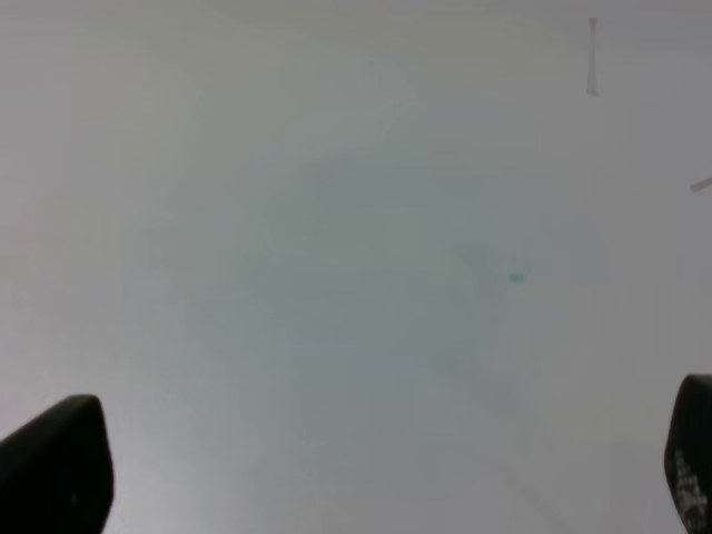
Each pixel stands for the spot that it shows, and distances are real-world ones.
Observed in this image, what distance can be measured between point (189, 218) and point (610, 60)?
33.3 centimetres

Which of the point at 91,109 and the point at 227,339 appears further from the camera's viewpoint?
the point at 91,109

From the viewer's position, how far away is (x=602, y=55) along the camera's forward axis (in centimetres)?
51.8

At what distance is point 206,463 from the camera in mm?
328

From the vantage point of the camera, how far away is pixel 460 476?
0.320 metres

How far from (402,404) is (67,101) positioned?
0.336m

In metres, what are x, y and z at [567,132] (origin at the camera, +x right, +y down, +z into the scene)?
(0.147, -0.089, 0.469)

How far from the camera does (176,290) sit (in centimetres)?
39.1

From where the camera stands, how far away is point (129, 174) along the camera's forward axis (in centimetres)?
45.0

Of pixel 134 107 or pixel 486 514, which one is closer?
pixel 486 514

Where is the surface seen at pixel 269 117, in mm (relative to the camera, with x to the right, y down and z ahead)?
(-60, -103, 482)

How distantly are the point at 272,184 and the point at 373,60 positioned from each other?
145 mm

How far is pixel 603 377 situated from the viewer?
350mm

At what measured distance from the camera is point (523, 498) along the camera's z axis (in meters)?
0.313

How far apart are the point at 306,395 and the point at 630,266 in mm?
201

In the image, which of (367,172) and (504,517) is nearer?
(504,517)

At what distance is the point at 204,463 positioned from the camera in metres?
0.328

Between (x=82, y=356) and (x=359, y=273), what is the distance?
0.158m

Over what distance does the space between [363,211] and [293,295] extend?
0.076 metres

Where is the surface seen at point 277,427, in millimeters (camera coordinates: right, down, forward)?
(-38, 82, 338)

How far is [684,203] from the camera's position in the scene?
0.425 meters
